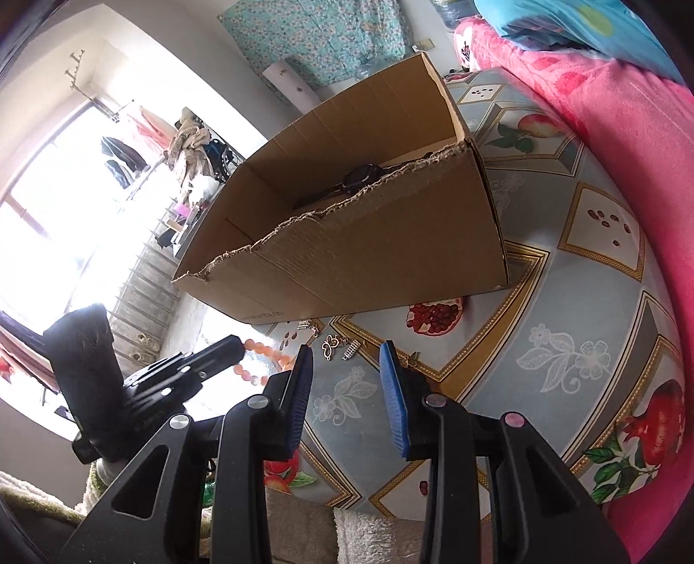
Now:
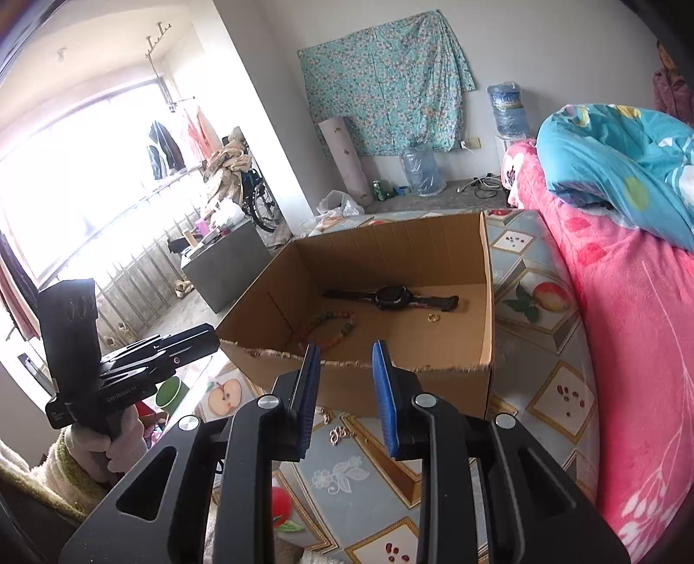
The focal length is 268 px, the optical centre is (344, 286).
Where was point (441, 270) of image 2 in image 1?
[405, 132]
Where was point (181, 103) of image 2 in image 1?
[122, 110]
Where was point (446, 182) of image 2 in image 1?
hidden
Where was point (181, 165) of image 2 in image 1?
[143, 164]
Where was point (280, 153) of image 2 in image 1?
[234, 113]
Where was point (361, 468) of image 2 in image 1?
[366, 381]
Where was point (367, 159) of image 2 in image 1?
[323, 90]
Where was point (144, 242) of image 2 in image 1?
[136, 251]
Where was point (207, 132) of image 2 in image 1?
[158, 125]
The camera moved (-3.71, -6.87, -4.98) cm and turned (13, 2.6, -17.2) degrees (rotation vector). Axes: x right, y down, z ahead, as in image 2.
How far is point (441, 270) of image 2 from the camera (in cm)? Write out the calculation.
Same point in image 1: (405, 132)
Lens distortion: too large to triangulate
Depth by eye ≈ 36.6 cm
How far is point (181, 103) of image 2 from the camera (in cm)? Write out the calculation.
Same point in image 1: (122, 110)
Lens distortion: too large to triangulate
Depth by eye ≈ 191.9 cm
